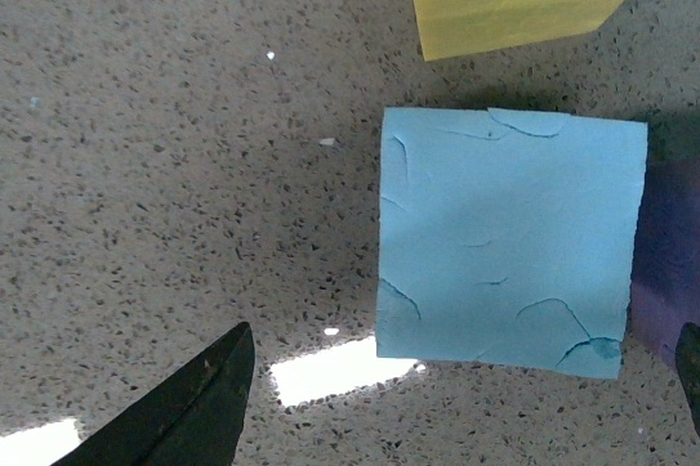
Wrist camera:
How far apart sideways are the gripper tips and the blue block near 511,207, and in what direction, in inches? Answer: 0.6 inches right to line up with the blue block near 511,207.
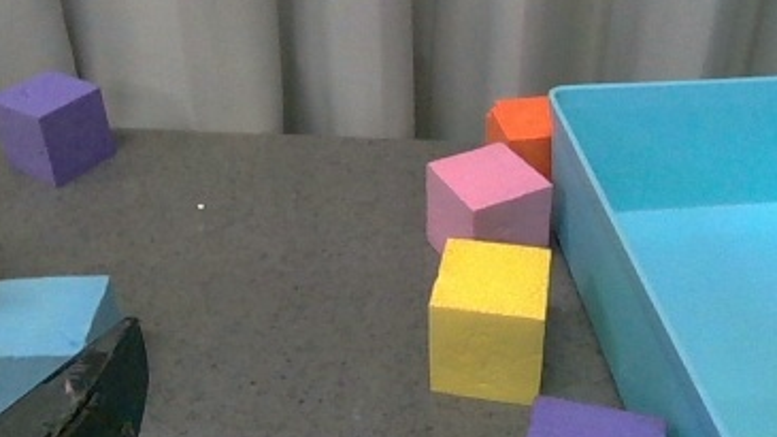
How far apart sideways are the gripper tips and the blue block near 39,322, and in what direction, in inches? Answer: 7.6 inches left to line up with the blue block near 39,322.
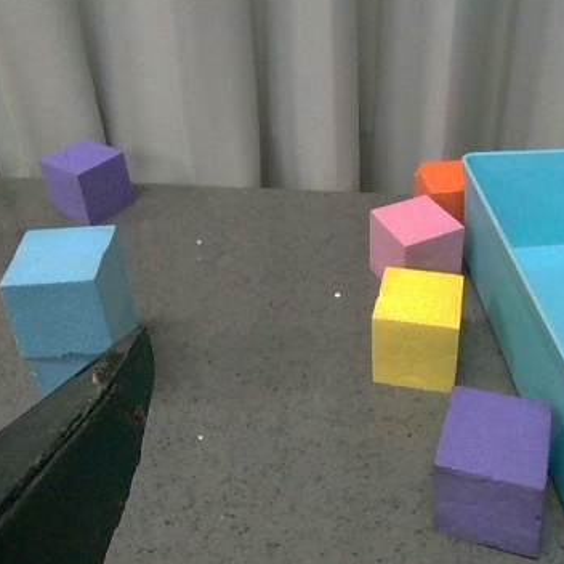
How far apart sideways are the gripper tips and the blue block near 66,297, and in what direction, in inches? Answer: 7.1 inches left to line up with the blue block near 66,297.
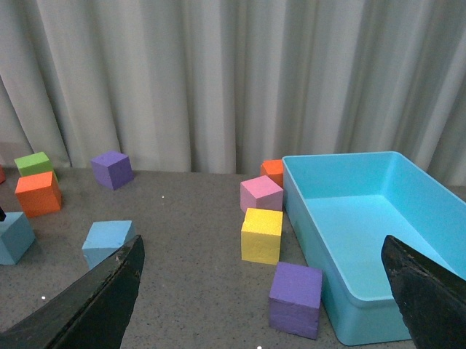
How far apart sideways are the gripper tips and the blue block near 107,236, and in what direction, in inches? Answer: 7.6 inches left to line up with the blue block near 107,236.
